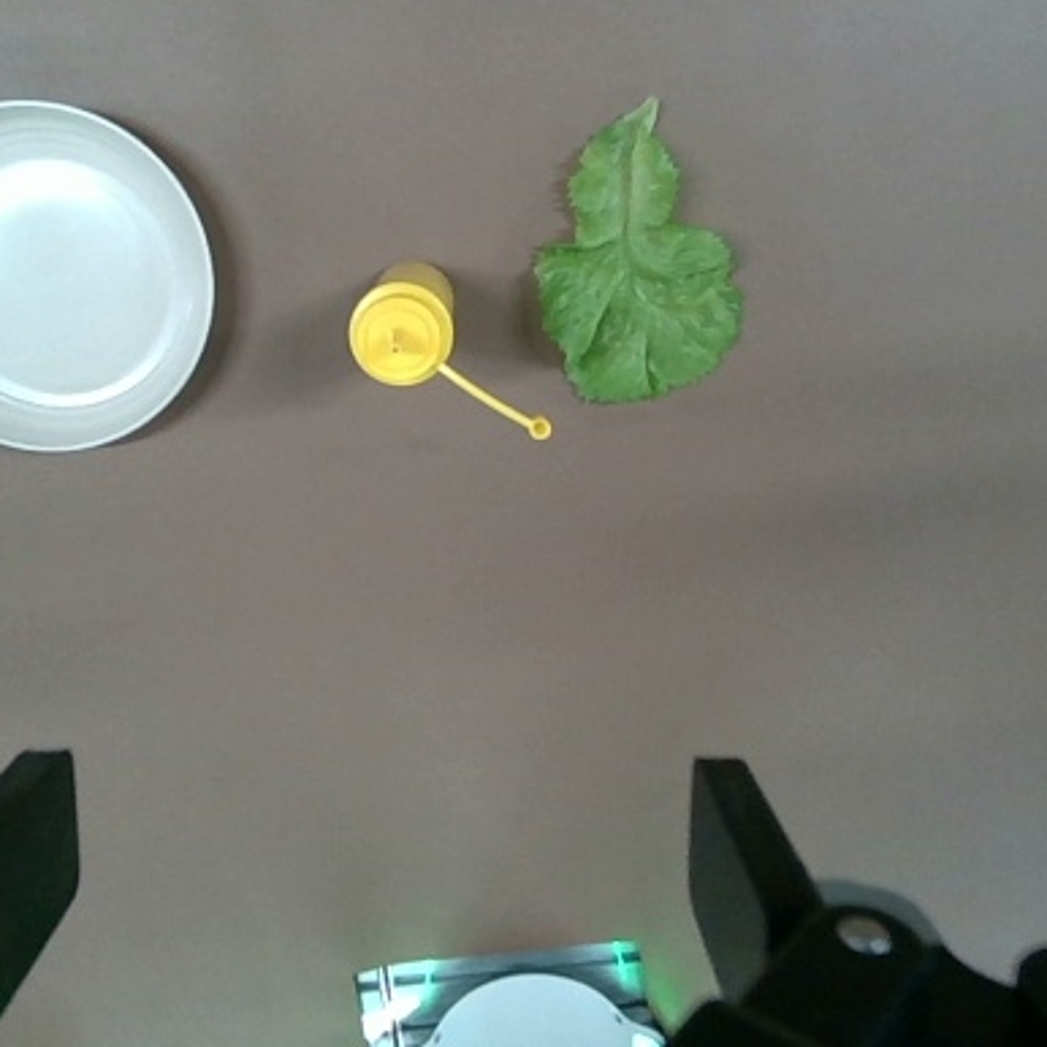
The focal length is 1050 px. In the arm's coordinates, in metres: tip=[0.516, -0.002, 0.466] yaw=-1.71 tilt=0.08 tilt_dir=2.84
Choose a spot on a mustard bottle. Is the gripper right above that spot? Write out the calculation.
Mustard bottle: at (402, 326)
Going straight down, the gripper lands at: (445, 348)
Error right in the picture ≈ -0.016 m
Error up in the picture ≈ 0.032 m
Picture right, in the arm's axes = (cos(yaw), sin(yaw)) = (cos(-1.71), sin(-1.71)) = (-0.139, -0.990)
Picture up, in the arm's axes = (-sin(yaw), cos(yaw)) = (0.990, -0.139)
Move = error right × picture right + error up × picture up = -0.016 × (-0.139, -0.990) + 0.032 × (0.990, -0.139) = (0.034, 0.011) m
Goal = tip + move = (0.516, -0.002) + (0.034, 0.011) = (0.550, 0.009) m
Length of the move = √(0.034² + 0.011²) = 0.036 m
Lined up (within 0.02 m)? 0.036 ≥ 0.02, so no
